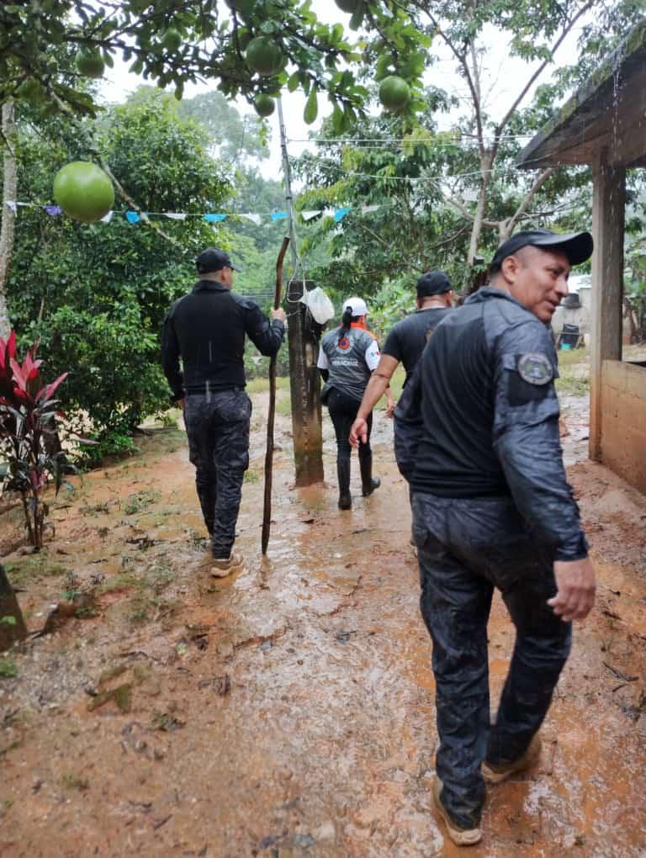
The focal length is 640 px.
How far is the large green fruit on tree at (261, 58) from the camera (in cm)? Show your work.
Edges: (264, 37), (264, 75)
True span ≈ 13.2 cm
Apparent span = 75 − 37 = 38 px
Depth = focal length × true span ÷ apparent span = 640 × 13.2 ÷ 38 = 222.3 cm
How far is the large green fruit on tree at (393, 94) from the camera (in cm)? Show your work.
Edges: (395, 75), (395, 112)
True span ≈ 13.0 cm
Apparent span = 112 − 75 = 37 px
Depth = focal length × true span ÷ apparent span = 640 × 13.0 ÷ 37 = 224.9 cm
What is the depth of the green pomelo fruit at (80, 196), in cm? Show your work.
Edges: (52, 191), (114, 191)
True span ≈ 20.7 cm
Apparent span = 114 − 52 = 62 px
Depth = focal length × true span ÷ apparent span = 640 × 20.7 ÷ 62 = 213.7 cm
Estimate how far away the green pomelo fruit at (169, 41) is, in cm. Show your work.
Edges: (171, 28), (171, 52)
True span ≈ 9.5 cm
Apparent span = 52 − 28 = 24 px
Depth = focal length × true span ÷ apparent span = 640 × 9.5 ÷ 24 = 253.3 cm
